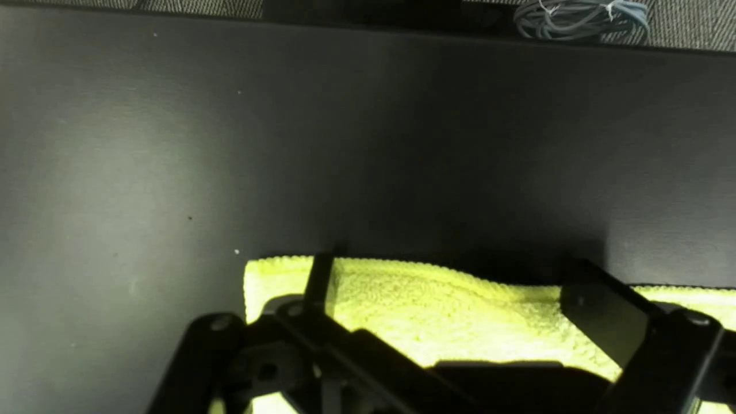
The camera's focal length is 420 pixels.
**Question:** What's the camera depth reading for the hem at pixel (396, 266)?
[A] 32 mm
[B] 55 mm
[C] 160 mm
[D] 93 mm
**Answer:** C

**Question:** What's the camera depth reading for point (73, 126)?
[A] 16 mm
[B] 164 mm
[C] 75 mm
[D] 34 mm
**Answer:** B

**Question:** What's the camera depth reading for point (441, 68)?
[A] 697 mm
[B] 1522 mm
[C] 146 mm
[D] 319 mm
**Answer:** C

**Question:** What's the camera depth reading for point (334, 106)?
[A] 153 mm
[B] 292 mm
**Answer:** A

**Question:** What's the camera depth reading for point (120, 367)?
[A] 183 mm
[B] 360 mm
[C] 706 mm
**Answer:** A

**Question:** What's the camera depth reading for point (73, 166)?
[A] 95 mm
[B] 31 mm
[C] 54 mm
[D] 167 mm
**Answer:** D

